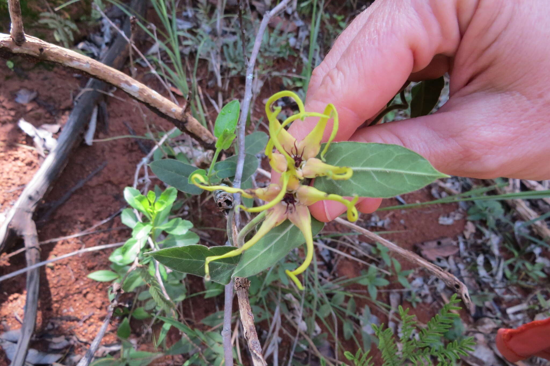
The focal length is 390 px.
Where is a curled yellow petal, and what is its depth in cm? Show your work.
Pixel: (306, 230)
Edges: (300, 289), (302, 205)
Apparent span = sqrt((302 - 300)^2 + (289 - 205)^2) = 84 px
Physical span ≈ 2.9 cm
Depth = focal length * physical span / apparent span = 390 * 2.9 / 84 = 13.5 cm
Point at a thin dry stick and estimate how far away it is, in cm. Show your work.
Pixel: (417, 261)
Edges: (336, 218), (474, 305)
Apparent span = sqrt((474 - 336)^2 + (305 - 218)^2) = 163 px
Physical span ≈ 8.6 cm
Depth = focal length * physical span / apparent span = 390 * 8.6 / 163 = 20.6 cm
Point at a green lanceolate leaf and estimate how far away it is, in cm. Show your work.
Pixel: (377, 170)
Edges: (317, 178), (448, 176)
Apparent span = sqrt((448 - 317)^2 + (178 - 176)^2) = 131 px
Physical span ≈ 4.3 cm
Depth = focal length * physical span / apparent span = 390 * 4.3 / 131 = 12.8 cm
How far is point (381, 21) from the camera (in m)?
0.188
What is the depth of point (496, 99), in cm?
18.6
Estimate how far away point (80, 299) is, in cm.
28.3
